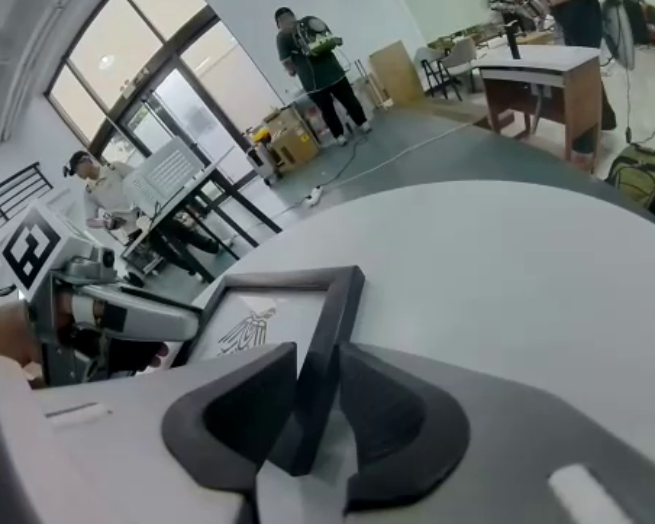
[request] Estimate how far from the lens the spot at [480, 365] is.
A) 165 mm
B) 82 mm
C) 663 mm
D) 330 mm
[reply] B
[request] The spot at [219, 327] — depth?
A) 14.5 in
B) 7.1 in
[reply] B
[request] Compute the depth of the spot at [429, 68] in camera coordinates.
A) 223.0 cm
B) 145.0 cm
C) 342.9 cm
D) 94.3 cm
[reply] A
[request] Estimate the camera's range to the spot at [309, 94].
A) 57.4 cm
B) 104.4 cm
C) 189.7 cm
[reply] C
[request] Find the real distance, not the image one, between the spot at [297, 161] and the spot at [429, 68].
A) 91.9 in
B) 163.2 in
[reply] A
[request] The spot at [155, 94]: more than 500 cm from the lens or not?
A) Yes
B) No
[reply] B
